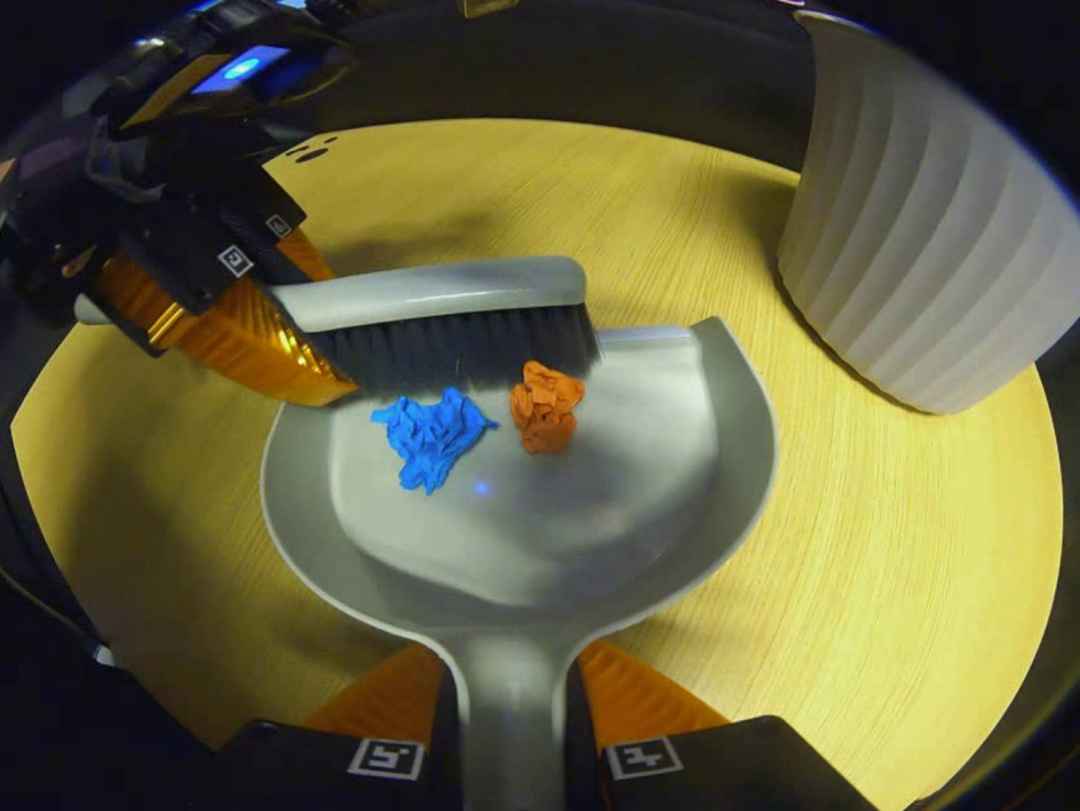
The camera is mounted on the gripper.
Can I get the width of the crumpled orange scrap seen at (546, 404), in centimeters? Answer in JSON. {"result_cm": 2.8}
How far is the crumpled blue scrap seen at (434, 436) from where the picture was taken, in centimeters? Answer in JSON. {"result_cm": 17.4}
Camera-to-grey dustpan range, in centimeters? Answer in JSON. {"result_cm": 15.9}
